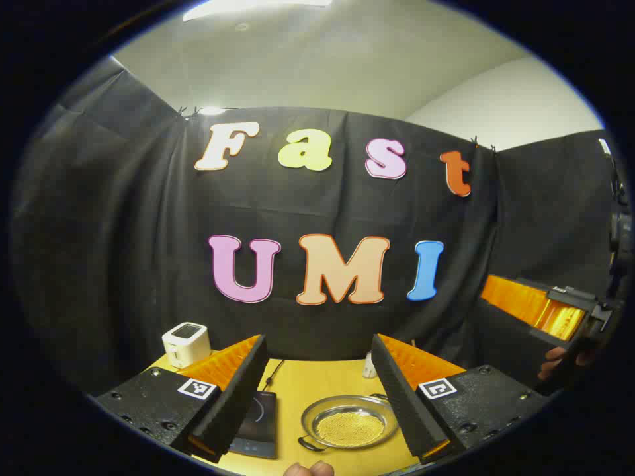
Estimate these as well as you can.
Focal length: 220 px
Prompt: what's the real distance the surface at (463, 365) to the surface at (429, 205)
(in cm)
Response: 83.8 cm.

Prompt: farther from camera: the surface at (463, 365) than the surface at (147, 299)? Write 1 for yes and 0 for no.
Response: 0

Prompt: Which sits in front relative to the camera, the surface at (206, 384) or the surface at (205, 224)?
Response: The surface at (206, 384).

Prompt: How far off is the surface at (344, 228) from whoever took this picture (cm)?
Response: 76.7 cm.

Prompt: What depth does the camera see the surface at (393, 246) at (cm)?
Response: 76.4 cm.

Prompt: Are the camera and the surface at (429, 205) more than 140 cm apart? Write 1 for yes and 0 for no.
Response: 0

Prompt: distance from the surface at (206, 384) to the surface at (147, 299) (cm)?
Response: 101.2 cm.

